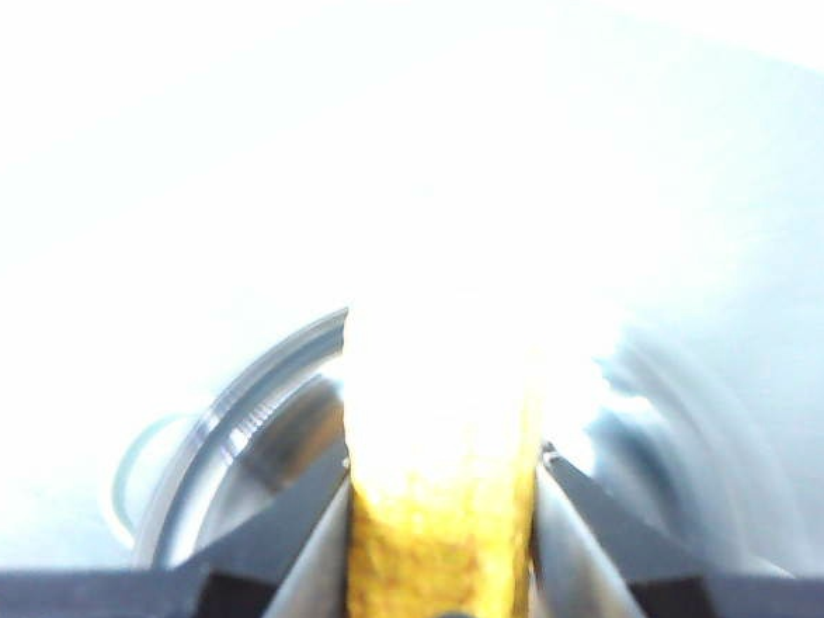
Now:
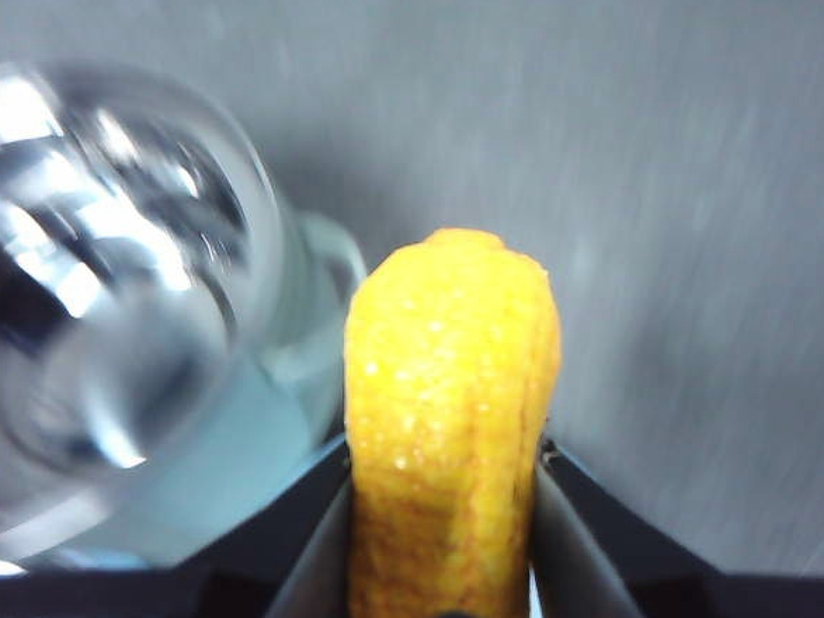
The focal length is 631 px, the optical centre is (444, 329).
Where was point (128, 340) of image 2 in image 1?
hidden
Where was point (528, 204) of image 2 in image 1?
out of view
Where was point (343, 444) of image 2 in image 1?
on the gripper
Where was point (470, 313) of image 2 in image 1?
moved
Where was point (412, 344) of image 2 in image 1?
moved
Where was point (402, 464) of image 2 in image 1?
moved
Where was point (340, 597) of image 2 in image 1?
on the gripper
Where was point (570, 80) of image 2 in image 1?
out of view
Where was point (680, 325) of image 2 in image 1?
out of view
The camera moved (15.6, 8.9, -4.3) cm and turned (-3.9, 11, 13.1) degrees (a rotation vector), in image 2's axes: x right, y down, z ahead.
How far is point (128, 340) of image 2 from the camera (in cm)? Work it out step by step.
In image 1: hidden, so can't triangulate
Depth by eye ≈ 36.0 cm
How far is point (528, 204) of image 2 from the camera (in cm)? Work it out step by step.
In image 1: out of view, so can't triangulate
Depth by eye ≈ 41.8 cm
